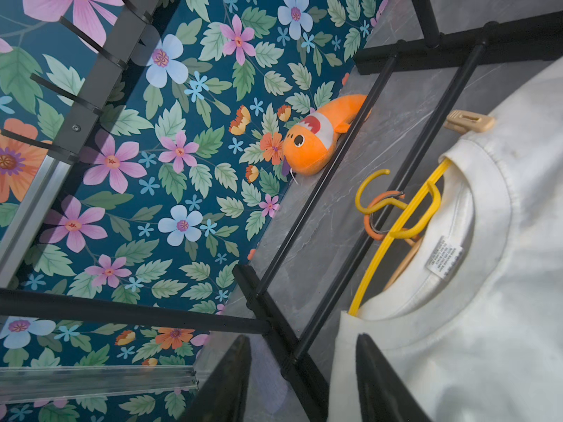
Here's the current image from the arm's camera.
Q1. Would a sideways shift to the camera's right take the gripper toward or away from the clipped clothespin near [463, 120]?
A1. Toward

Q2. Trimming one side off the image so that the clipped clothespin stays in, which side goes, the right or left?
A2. Left

